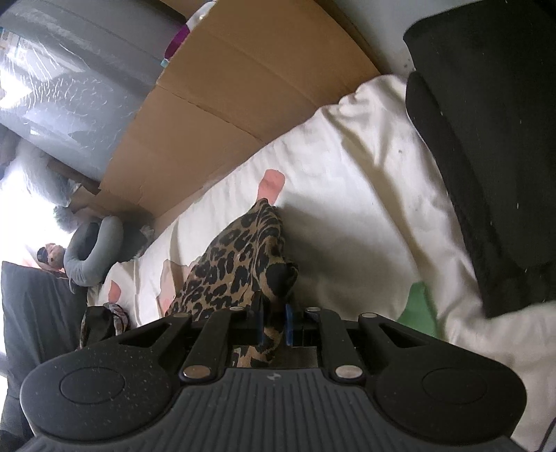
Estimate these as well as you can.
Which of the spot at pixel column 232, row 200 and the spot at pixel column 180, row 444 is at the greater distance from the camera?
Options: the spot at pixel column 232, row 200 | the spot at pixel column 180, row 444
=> the spot at pixel column 232, row 200
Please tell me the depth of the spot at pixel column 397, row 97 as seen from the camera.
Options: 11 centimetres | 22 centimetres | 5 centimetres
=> 22 centimetres
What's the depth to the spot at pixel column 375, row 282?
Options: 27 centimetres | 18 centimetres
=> 18 centimetres
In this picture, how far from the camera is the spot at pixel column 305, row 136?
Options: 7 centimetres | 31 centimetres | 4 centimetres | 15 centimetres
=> 31 centimetres
